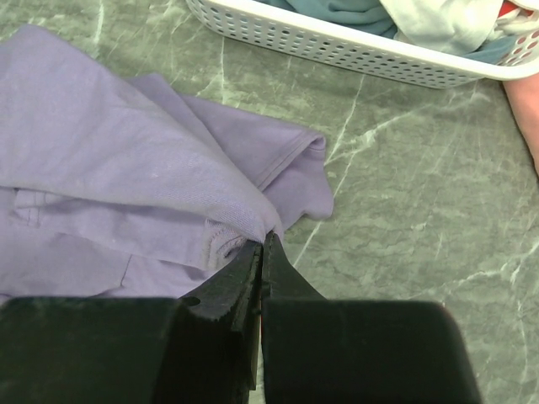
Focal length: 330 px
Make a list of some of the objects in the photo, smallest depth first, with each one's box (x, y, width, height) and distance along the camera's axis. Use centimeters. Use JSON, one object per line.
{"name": "white plastic laundry basket", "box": [186, 0, 353, 88], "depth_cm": 25.6}
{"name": "white cloth", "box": [381, 0, 122, 56], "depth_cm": 28.3}
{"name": "teal cloth", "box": [463, 35, 54, 29], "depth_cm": 29.1}
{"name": "white cloth", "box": [487, 0, 52, 41], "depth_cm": 29.8}

